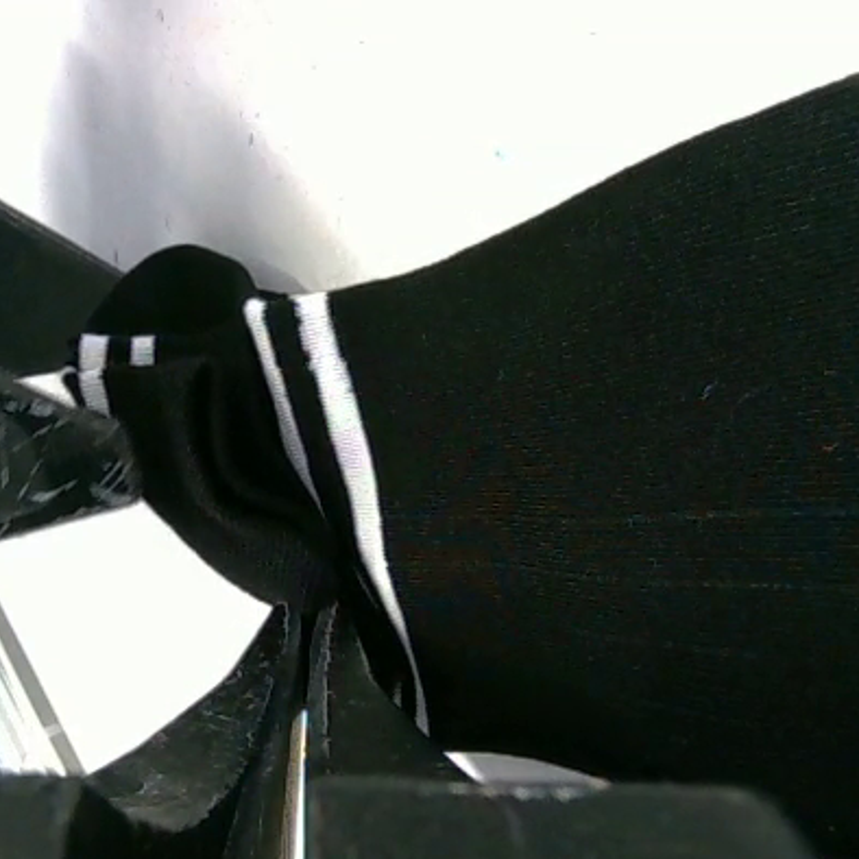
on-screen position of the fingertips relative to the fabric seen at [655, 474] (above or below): Below.
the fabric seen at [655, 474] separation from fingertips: 7 centimeters.
